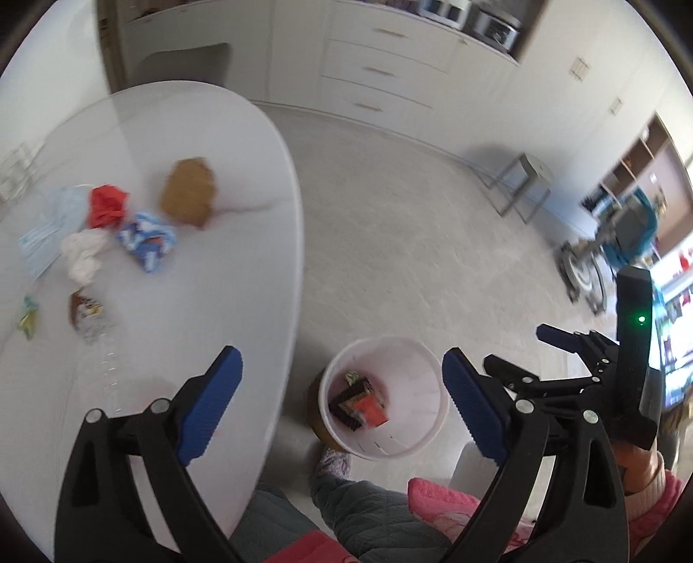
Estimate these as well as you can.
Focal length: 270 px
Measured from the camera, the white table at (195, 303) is 251 millimetres away.
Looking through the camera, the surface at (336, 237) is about 1240 millimetres away.
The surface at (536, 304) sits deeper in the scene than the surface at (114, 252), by 1047 millimetres.
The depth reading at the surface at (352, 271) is 1171 millimetres.
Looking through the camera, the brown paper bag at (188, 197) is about 258 millimetres away.
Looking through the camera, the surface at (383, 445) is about 478 millimetres away.
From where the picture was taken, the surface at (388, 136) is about 1739 millimetres away.
